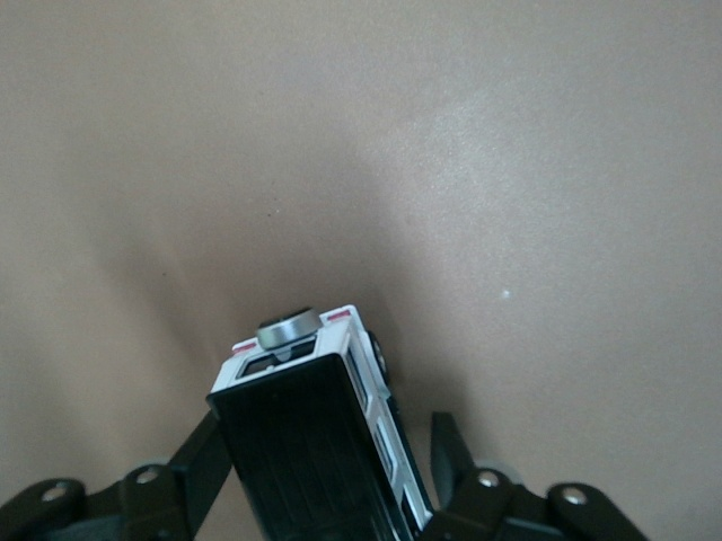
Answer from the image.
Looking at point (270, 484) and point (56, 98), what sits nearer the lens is point (270, 484).
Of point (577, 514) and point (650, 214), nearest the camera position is point (577, 514).
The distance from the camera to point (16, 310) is 18.1 cm.
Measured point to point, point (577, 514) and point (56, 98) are 22.2 cm apart.
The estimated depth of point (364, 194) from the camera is 16.8 cm.
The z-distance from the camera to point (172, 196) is 17.2 cm.
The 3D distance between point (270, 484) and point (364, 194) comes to 10.5 cm.
